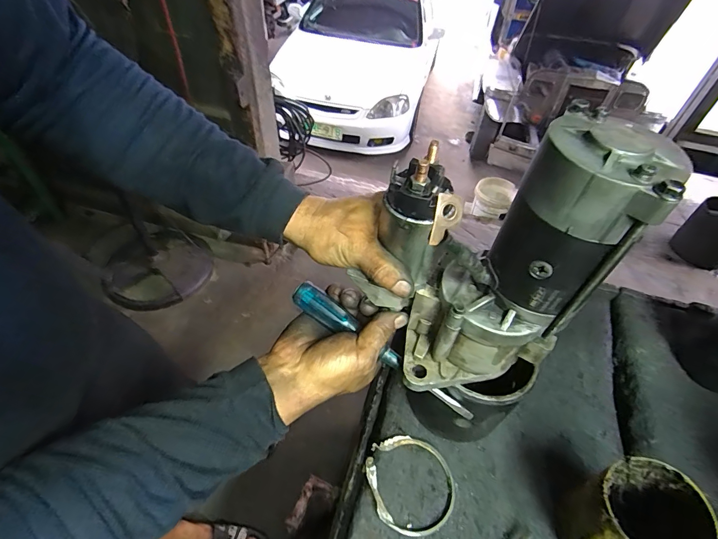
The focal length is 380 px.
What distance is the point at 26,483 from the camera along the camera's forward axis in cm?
24.6

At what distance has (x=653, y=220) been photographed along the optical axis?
203mm

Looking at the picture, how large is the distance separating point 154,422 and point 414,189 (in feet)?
0.840

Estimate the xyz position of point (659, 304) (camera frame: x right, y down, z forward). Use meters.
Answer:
(0.412, 0.048, 0.521)

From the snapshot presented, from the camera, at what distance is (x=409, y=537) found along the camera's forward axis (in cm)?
36.0

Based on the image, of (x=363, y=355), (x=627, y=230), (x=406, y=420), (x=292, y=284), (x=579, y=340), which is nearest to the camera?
(x=627, y=230)

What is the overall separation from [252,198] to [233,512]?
3.247 ft

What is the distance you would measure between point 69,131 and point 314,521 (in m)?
1.027

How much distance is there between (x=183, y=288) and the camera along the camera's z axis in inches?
55.07

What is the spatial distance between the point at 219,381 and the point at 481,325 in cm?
21.6

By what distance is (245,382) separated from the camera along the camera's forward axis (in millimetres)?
313

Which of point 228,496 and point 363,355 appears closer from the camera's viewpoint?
point 363,355

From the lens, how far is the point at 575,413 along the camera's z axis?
0.437m

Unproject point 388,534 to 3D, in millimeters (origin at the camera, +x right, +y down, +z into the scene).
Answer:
(28, 251, 360)

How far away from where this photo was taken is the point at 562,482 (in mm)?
390

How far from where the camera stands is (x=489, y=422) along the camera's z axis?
0.372 metres

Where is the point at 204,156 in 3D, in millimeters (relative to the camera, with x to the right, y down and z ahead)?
(-130, -95, 320)

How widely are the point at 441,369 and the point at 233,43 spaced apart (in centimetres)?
95.6

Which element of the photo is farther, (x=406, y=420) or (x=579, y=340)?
(x=579, y=340)

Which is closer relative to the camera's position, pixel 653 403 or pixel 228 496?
pixel 653 403

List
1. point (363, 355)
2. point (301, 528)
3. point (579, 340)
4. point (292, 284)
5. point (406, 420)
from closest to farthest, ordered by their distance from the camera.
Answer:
point (363, 355) < point (406, 420) < point (579, 340) < point (301, 528) < point (292, 284)

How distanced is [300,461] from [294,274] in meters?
0.679

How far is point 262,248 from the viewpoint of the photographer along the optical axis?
5.002ft
